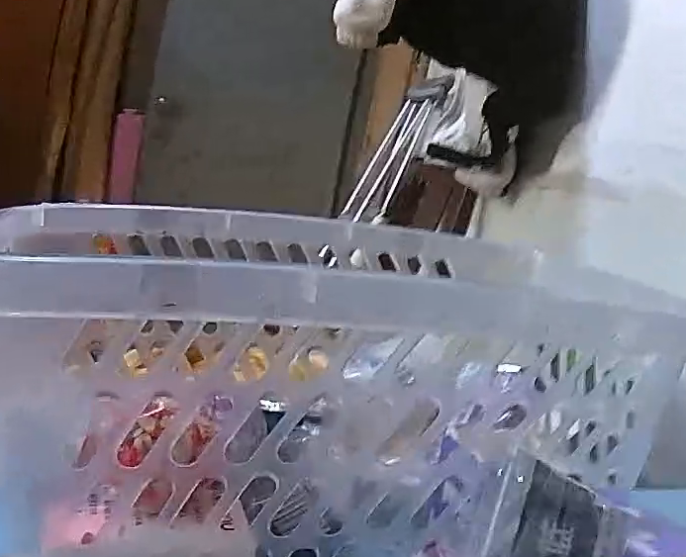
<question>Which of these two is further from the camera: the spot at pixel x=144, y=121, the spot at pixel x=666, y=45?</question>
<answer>The spot at pixel x=144, y=121</answer>
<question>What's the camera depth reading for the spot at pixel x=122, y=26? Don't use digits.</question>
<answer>Two hundred fifty-four centimetres</answer>
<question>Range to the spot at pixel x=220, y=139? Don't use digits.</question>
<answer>Two hundred sixty-eight centimetres</answer>
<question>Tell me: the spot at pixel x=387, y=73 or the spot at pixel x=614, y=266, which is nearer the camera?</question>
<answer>The spot at pixel x=614, y=266</answer>
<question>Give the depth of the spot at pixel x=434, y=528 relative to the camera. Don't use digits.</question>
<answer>Twenty-five centimetres</answer>
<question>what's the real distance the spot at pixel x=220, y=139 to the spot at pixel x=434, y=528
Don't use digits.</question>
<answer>Two hundred fifty-five centimetres</answer>
